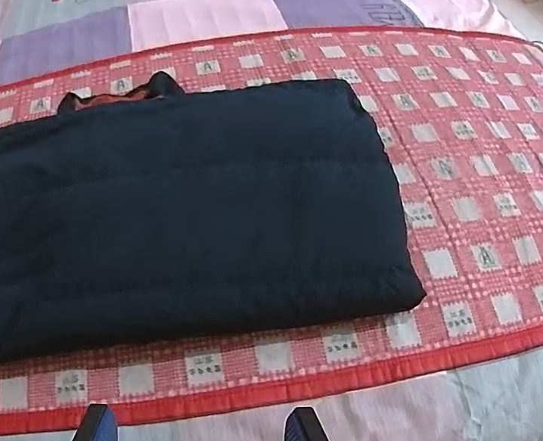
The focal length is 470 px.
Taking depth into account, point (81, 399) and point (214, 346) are 172 millimetres apart.
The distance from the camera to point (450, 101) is 811 millimetres.
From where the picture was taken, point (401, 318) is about 522 millimetres away.
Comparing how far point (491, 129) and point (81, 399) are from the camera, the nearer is point (81, 399).
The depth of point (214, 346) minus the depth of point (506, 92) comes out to -333 millimetres.
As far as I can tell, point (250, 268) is 502 millimetres from the camera.
